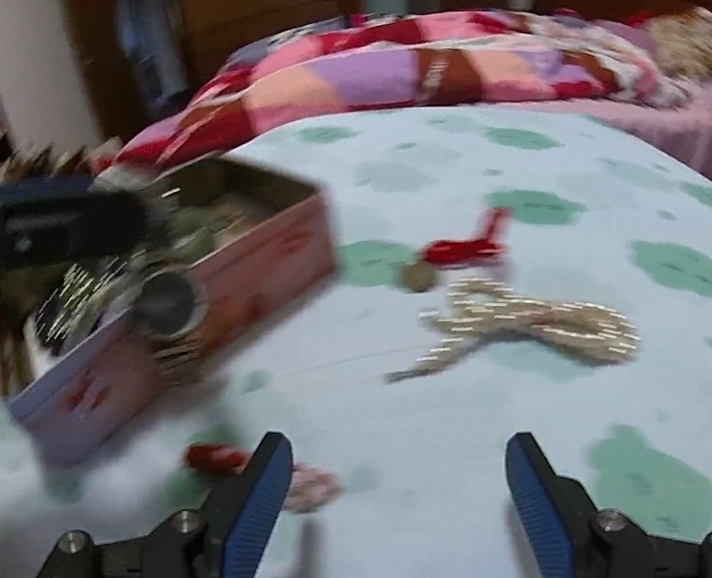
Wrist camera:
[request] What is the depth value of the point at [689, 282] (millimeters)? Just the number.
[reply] 176
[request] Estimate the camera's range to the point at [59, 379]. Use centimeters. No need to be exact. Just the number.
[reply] 14
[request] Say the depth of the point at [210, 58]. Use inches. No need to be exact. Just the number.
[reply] 110
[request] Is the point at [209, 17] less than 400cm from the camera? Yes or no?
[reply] yes
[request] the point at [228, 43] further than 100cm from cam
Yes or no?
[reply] yes
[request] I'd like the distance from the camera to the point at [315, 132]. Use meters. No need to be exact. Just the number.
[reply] 0.41
